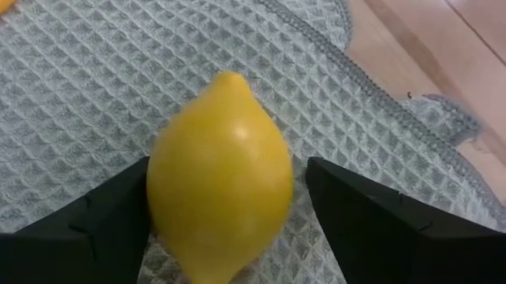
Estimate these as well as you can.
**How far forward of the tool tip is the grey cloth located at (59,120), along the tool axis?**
5mm.

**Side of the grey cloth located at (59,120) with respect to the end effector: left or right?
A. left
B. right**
A.

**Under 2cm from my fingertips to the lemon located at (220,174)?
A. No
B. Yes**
A.

